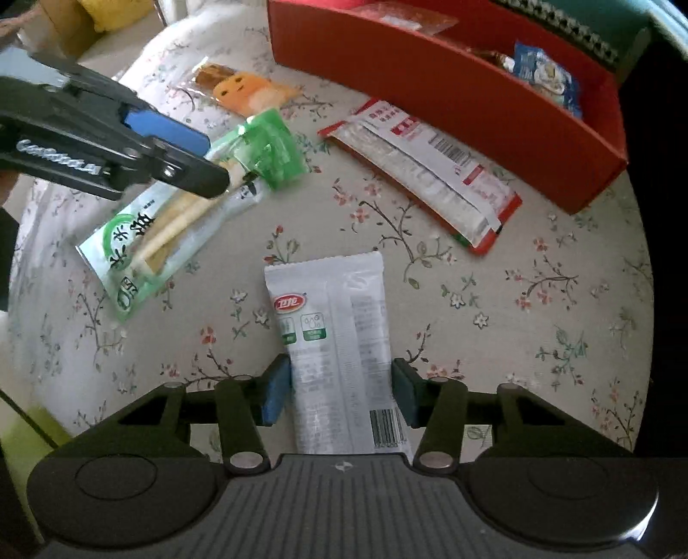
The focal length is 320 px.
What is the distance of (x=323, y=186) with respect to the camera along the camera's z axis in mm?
192

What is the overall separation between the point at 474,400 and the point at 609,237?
21.1cm

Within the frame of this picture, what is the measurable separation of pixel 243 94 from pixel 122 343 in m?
0.202

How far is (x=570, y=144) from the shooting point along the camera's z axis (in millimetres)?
147

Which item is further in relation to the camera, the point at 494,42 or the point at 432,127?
the point at 494,42

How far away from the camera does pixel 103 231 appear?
0.165 metres

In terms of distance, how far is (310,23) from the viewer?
17.7 centimetres

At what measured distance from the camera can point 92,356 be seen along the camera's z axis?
16.5 centimetres

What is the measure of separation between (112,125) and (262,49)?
0.242 meters

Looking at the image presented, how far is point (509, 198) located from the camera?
0.614 feet

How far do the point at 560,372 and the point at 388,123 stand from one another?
0.649 feet

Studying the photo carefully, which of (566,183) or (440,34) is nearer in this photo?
(566,183)

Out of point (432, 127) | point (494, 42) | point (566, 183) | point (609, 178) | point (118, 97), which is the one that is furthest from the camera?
point (494, 42)

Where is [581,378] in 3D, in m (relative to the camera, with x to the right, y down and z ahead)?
(0.150, 0.056, 0.157)

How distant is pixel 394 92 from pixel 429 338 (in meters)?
0.175

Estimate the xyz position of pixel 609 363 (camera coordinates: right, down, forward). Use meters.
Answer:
(0.180, 0.050, 0.158)

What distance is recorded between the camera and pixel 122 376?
6.36 inches

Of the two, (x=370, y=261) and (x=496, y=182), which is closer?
(x=370, y=261)

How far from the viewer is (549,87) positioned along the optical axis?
0.181 meters

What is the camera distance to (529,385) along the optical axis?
158mm

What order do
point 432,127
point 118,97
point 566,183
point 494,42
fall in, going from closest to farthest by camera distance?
point 118,97, point 566,183, point 432,127, point 494,42

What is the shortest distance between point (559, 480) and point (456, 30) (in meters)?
0.394

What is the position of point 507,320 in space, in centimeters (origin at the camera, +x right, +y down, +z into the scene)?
(9.5, 1.8, 16.9)
